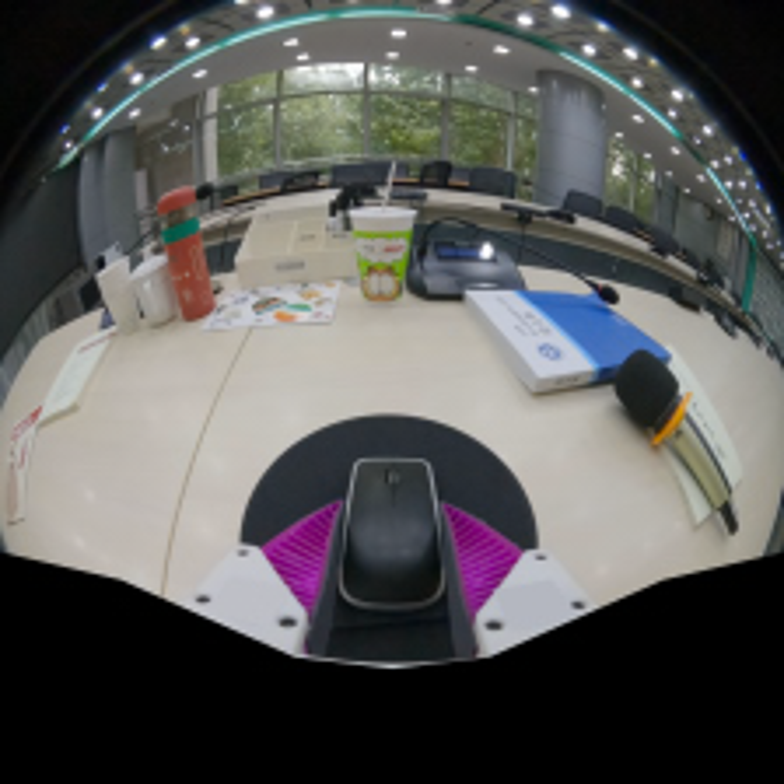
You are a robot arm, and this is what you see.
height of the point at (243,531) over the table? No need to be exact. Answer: Its height is 0 cm.
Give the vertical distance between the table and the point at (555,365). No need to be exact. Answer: It's 3 cm up.
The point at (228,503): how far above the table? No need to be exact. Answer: Its height is 0 cm.
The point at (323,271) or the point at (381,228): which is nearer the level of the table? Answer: The point at (323,271) is lower.
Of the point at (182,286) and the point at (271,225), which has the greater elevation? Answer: The point at (271,225) is higher.
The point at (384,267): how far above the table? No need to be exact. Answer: It's 6 cm up.
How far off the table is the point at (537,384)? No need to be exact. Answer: It's 2 cm up.
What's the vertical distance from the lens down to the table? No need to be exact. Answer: The camera is at 20 cm.
